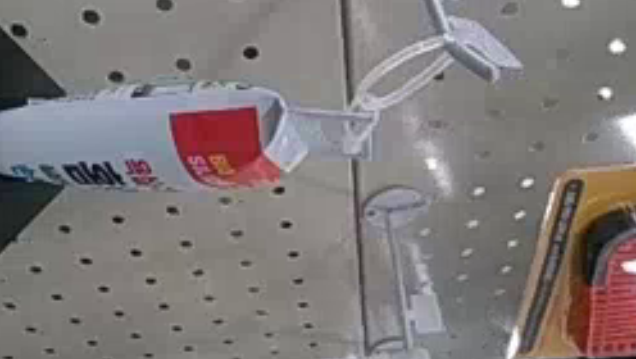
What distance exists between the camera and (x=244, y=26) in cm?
22.2

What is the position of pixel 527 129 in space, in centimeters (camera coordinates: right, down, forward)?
(10.8, -2.6, 29.2)

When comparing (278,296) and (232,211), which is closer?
(232,211)

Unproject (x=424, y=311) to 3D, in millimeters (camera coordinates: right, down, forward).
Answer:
(52, 65, 281)

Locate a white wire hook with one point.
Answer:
(419, 60)

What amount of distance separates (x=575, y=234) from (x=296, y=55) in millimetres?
140

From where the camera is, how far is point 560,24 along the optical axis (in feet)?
0.810

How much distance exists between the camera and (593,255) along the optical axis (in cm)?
23.9

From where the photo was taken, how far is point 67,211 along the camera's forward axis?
0.920 ft

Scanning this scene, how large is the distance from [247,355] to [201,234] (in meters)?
0.147

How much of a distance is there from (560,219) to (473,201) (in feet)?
0.311

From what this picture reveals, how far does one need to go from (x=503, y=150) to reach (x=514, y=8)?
0.284 ft

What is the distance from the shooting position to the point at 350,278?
365mm

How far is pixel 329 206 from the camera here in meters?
0.310

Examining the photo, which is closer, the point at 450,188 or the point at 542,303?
the point at 542,303

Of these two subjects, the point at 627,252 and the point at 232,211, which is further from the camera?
the point at 232,211

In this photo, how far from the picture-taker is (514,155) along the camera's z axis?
11.97 inches

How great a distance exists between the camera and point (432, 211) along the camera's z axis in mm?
328
